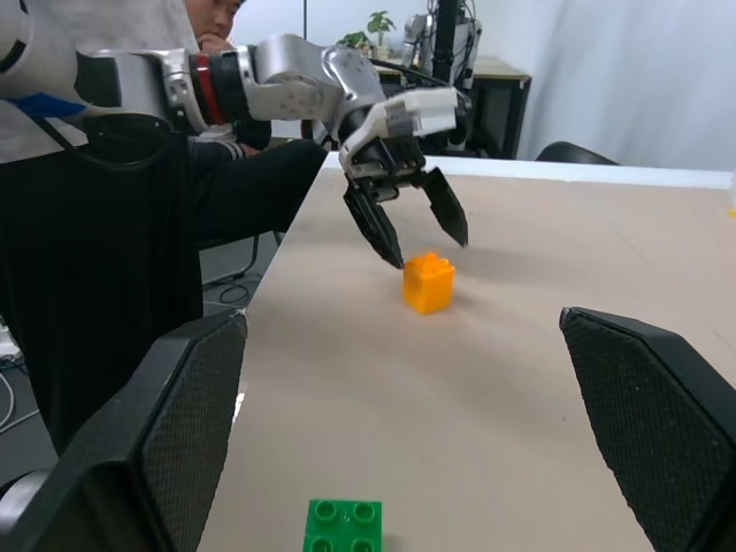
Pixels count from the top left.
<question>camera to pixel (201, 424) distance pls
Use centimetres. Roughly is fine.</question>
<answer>7 cm.</answer>
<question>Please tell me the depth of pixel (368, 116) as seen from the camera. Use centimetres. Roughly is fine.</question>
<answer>34 cm.</answer>
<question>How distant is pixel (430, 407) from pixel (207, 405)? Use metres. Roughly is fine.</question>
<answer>0.22 m.</answer>
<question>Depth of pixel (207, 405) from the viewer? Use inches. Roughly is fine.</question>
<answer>3 in.</answer>
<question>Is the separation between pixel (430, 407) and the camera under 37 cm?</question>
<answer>Yes.</answer>
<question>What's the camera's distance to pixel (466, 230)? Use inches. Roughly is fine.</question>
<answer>17 in.</answer>
